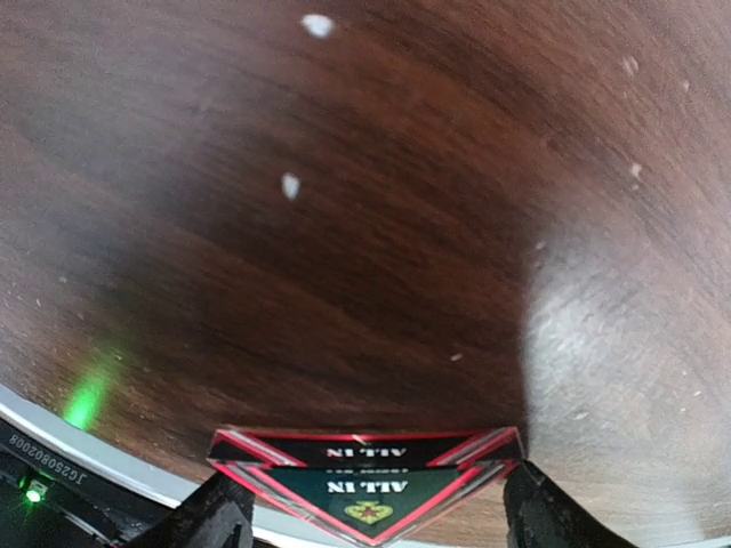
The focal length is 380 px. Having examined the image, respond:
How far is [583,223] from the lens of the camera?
5.4 centimetres

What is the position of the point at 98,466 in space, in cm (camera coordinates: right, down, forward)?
(-9.6, 6.3, 10.0)

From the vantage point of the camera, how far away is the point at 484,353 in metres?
0.07

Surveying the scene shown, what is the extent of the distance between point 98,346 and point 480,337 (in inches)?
3.14

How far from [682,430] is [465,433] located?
3.06 inches

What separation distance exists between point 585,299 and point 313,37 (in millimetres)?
60

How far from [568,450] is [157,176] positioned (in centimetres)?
11.0

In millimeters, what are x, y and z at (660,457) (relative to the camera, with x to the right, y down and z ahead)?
(96, 58, 96)

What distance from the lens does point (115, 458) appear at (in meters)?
0.10

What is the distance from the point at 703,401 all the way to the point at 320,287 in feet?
0.36

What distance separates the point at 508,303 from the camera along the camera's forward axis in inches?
2.43

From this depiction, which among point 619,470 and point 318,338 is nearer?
point 318,338

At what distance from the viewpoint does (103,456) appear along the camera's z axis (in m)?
0.10

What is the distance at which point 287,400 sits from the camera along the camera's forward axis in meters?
0.07

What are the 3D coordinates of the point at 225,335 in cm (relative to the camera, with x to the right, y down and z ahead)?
(-2.7, 0.9, 6.6)

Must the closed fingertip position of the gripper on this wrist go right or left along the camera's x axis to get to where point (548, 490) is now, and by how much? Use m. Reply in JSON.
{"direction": "right", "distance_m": 0.038}

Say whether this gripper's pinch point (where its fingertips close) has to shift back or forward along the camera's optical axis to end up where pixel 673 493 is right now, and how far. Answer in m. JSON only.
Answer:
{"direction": "forward", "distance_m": 0.024}

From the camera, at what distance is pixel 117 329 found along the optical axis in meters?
0.07

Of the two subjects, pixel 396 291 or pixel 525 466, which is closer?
pixel 396 291

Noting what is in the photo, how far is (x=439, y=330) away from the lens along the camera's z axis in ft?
0.21

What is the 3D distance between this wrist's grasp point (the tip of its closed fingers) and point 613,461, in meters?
0.07

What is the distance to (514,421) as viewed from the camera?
7.9 centimetres

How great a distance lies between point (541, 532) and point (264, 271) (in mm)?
80

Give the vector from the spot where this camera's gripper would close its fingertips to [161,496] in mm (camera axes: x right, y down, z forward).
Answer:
(-73, 18, 9)
